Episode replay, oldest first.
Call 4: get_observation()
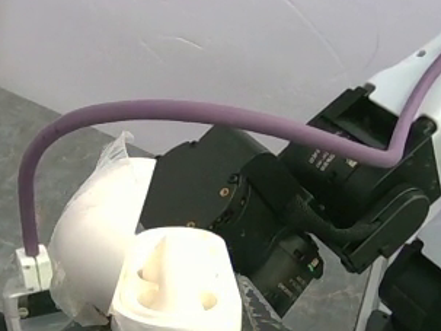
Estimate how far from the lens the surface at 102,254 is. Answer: The surface at 102,254 sits about 12 centimeters away.
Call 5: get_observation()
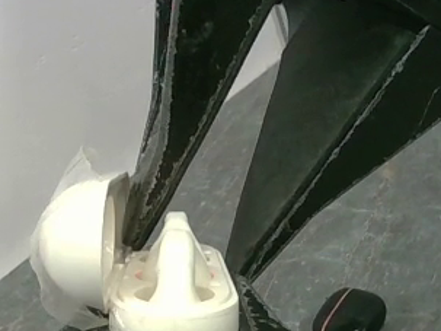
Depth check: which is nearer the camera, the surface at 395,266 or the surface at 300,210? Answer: The surface at 300,210, I think.
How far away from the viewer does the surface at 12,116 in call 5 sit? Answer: Somewhere near 69 centimeters.
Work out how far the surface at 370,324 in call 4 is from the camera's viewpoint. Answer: Depth: 62 centimeters.
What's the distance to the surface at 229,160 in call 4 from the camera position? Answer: It's 27 centimeters away.
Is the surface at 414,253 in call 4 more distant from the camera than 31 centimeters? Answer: Yes.
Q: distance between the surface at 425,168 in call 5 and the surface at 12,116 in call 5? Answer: approx 47 centimeters
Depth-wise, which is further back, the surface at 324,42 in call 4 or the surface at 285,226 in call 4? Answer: My answer is the surface at 324,42 in call 4.
